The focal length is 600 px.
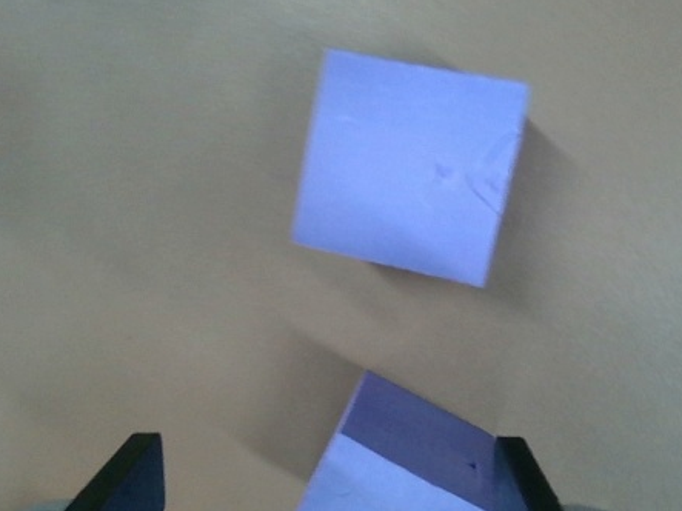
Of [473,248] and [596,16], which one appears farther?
[596,16]

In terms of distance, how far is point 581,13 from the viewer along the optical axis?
212 millimetres

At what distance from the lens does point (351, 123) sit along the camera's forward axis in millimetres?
177

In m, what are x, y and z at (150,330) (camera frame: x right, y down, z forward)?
(-0.085, 0.033, 0.270)

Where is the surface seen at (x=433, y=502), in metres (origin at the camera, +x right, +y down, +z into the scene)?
(0.030, 0.079, 0.191)

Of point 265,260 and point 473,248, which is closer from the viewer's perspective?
point 473,248

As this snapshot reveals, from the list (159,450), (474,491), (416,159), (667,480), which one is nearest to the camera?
(159,450)

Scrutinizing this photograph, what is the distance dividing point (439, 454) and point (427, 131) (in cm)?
11.4

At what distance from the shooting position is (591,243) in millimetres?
224

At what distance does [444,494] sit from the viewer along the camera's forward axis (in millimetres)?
190

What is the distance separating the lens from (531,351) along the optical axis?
235 millimetres

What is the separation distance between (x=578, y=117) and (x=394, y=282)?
0.310 feet

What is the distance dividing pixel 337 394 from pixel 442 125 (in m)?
0.132

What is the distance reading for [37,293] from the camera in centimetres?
27.9

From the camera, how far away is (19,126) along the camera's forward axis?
0.268 metres

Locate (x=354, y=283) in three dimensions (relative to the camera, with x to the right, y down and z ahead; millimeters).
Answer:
(6, 12, 247)

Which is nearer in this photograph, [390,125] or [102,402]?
[390,125]

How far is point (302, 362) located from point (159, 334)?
0.066 metres

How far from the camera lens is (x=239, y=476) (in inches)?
10.69

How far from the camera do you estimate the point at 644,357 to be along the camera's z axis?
0.226m

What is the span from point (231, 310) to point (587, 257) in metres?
0.147

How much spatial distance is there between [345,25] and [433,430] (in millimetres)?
160

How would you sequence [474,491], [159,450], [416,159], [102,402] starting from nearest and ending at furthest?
[159,450], [416,159], [474,491], [102,402]
